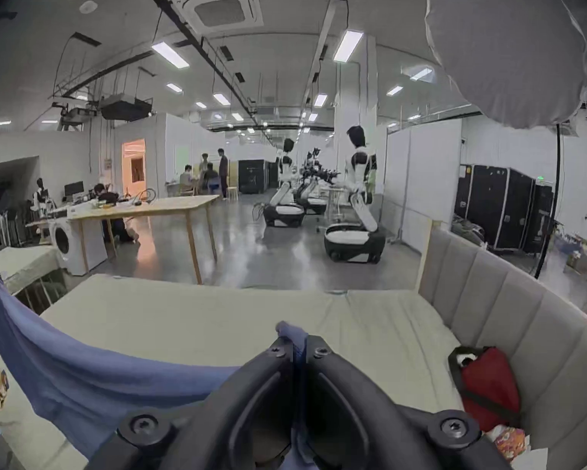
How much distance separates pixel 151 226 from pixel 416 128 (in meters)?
5.24

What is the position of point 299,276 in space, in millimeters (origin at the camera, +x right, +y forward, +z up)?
(56, 2139, -418)

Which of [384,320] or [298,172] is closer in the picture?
[384,320]

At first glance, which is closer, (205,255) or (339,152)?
(205,255)

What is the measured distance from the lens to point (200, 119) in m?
7.42

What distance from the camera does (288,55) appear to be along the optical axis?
5.38 meters

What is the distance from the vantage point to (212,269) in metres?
2.29

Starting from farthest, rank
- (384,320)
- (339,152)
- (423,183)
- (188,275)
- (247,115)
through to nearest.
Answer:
(247,115) → (339,152) → (423,183) → (188,275) → (384,320)

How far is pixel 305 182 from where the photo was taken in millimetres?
5028

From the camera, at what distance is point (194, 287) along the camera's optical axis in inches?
40.31

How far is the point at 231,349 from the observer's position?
0.64m

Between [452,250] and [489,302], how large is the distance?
284 millimetres

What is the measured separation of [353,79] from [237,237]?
511.9 cm

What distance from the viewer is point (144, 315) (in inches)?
29.97

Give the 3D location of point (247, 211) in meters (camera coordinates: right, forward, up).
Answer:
(-1.150, 5.402, 0.589)

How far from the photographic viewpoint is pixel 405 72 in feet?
17.11

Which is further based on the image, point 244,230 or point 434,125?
point 244,230

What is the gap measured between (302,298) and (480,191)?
402.3 cm

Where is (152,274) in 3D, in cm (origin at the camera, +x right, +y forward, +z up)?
(-158.5, 208.2, -42.5)

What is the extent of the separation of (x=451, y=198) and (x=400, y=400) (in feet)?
7.61

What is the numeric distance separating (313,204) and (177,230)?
2.91 meters

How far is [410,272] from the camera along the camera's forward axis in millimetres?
2175

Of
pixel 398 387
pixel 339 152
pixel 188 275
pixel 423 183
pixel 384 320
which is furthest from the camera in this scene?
pixel 339 152
